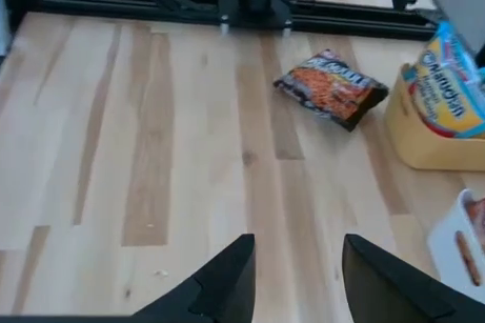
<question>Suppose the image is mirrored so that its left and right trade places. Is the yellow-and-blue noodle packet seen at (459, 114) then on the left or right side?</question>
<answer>Left.</answer>
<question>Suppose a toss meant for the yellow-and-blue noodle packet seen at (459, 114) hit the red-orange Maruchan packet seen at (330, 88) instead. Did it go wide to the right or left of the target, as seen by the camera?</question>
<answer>Left.</answer>
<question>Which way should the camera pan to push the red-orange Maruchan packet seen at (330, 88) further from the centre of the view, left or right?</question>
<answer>Left.</answer>
